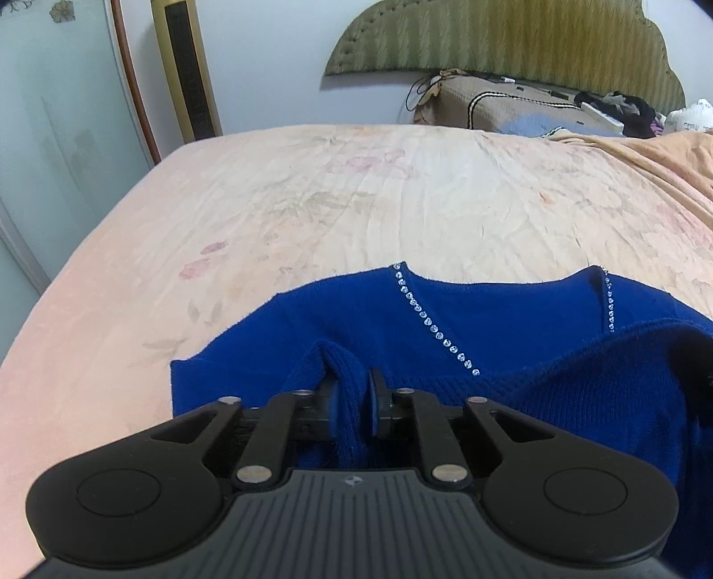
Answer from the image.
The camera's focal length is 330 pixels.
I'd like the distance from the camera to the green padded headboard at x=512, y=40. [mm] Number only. 871
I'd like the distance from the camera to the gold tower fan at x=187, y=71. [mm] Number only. 725
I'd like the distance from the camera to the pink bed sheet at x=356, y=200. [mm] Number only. 316
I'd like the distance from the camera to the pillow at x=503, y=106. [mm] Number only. 692
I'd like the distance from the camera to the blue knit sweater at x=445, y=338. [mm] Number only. 198
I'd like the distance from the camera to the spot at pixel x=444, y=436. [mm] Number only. 72
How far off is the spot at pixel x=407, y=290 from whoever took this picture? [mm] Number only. 224
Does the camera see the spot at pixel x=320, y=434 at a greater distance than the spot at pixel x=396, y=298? nope
